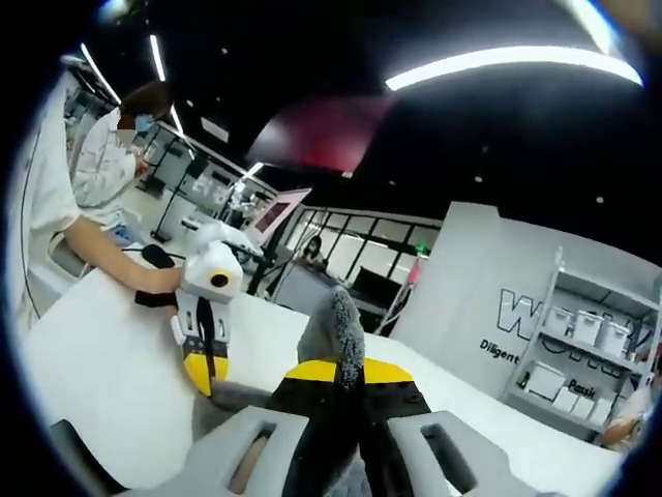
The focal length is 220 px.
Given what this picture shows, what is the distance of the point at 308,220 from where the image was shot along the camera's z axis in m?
6.828

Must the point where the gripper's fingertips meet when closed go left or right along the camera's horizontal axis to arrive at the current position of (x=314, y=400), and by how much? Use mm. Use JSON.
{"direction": "left", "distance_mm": 22}

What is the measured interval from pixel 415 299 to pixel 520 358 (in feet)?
5.193

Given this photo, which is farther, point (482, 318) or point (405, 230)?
point (405, 230)

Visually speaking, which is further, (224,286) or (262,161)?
(262,161)

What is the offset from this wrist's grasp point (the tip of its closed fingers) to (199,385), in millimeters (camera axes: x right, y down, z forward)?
(-167, 81, 37)

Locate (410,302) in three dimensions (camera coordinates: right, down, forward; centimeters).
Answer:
(84.7, 57.8, 272.6)

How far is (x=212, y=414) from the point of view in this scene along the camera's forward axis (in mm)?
149

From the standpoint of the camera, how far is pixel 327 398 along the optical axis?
6.7cm

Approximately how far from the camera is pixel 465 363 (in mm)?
2060

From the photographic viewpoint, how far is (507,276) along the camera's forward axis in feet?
6.907

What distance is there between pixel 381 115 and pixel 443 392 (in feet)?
2.887

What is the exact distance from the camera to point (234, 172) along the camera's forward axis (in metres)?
5.489

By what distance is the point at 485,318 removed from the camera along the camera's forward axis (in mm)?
2121

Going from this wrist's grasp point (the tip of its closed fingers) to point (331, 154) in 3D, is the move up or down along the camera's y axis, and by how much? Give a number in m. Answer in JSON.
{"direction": "up", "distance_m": 0.363}

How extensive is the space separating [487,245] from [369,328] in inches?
73.12

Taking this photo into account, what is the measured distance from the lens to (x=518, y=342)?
5.656 feet

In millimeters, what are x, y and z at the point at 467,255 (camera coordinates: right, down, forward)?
(1550, -42, 2479)

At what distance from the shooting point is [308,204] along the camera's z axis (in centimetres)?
691.6

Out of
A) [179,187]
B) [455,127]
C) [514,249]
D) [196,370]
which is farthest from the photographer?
[179,187]

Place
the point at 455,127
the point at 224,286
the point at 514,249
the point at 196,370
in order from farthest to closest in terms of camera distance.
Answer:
the point at 514,249
the point at 455,127
the point at 224,286
the point at 196,370

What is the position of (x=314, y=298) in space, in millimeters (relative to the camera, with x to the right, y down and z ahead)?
(-329, 441, 2357)

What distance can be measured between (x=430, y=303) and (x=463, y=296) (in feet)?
1.421

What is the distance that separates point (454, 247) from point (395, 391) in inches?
115.15

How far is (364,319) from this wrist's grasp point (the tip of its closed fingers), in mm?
2593

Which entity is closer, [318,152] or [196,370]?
[196,370]

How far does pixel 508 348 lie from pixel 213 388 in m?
2.686
